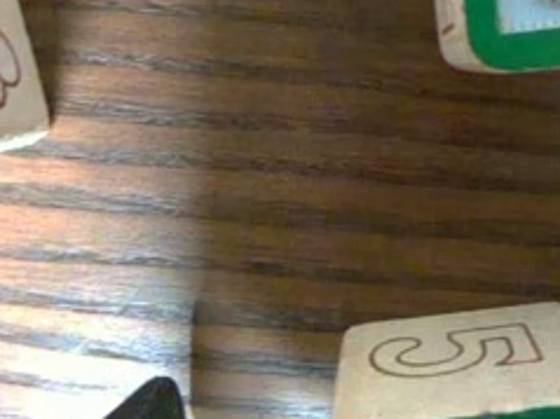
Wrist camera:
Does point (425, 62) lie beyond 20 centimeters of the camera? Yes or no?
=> no
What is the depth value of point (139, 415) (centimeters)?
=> 8.5
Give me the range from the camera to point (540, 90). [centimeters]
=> 9.4
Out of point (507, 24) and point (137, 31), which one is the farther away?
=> point (137, 31)
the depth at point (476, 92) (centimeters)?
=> 9.5
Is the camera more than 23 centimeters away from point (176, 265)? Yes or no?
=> no
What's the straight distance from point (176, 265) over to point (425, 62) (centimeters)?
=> 4.2
